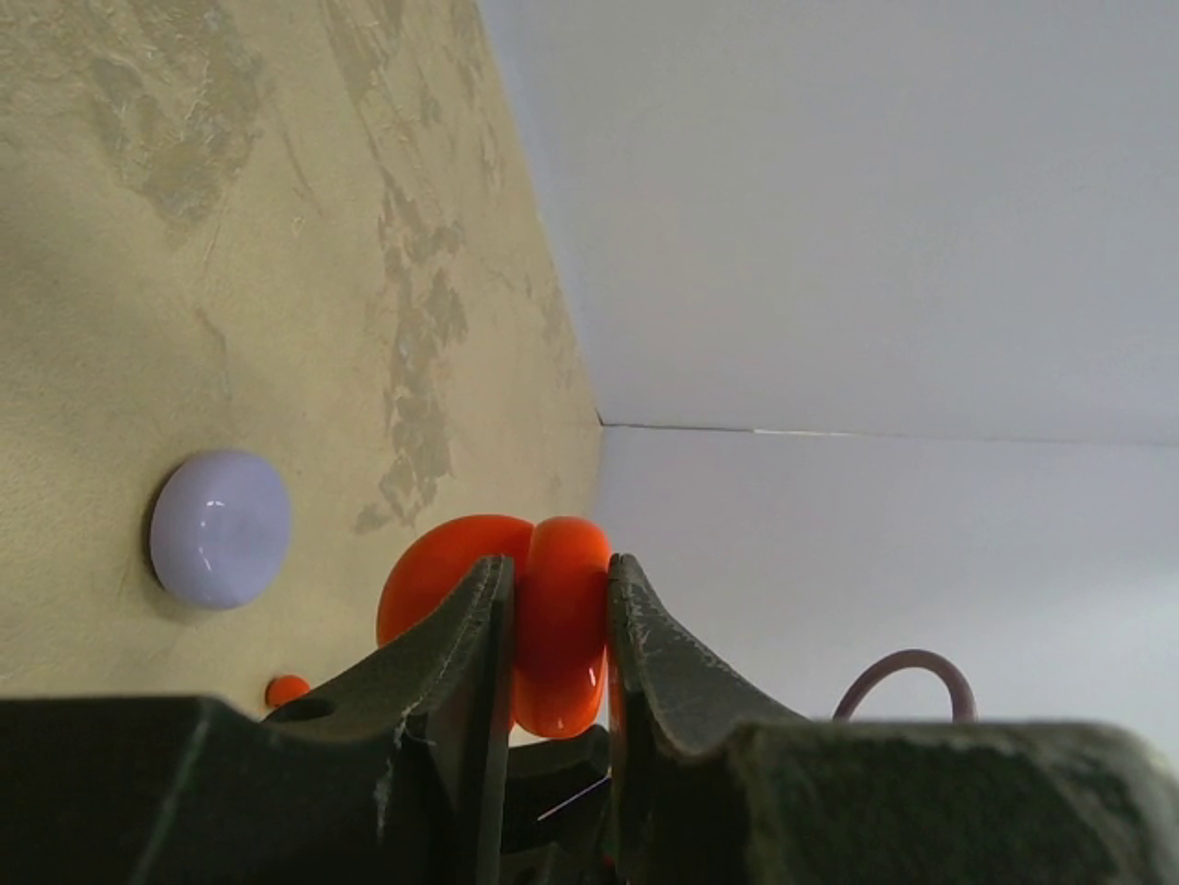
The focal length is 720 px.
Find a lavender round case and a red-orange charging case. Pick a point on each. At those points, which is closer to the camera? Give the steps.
Lavender round case: pixel (218, 528), depth ≈ 20.6 cm
Red-orange charging case: pixel (548, 618), depth ≈ 10.5 cm
Depths: 10.5 < 20.6
Closer to the camera: red-orange charging case
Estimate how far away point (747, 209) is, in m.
0.630
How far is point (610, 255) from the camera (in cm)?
69.9
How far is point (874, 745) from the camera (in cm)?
3.3
